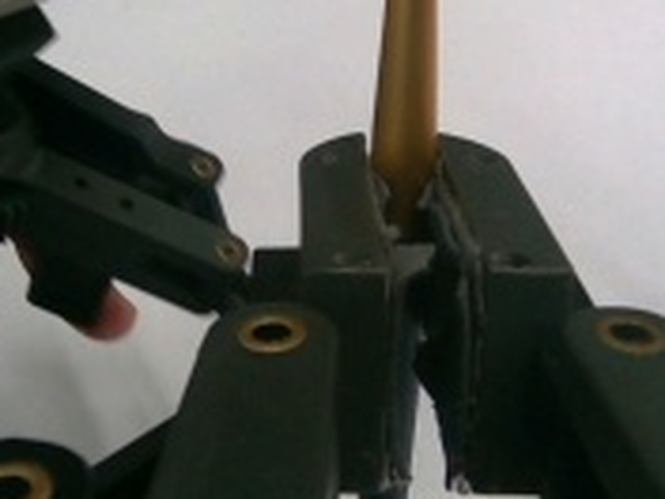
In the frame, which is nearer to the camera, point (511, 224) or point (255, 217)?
point (511, 224)

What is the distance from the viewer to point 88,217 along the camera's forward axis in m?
0.17

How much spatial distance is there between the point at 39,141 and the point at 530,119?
0.720 ft

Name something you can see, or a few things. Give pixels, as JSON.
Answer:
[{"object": "gold-tipped pen", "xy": [402, 17]}]

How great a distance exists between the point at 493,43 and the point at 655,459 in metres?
0.34

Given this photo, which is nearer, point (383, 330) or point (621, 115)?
point (383, 330)

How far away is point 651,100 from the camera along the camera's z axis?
1.109 ft

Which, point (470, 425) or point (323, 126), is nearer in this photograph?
point (470, 425)

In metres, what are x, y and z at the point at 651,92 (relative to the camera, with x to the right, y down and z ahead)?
(0.134, -0.066, 0.341)

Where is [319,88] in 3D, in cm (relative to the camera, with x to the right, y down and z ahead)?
(-0.6, -7.4, 37.4)

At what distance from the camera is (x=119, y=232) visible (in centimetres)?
16.9

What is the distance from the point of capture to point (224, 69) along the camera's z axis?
393 mm

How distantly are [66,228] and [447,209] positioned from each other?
104 mm

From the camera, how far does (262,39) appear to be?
40.3cm

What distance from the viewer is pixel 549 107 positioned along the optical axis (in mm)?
345

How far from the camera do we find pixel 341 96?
1.211 feet

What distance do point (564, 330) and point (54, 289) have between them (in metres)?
0.16

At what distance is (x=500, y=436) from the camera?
0.08 meters
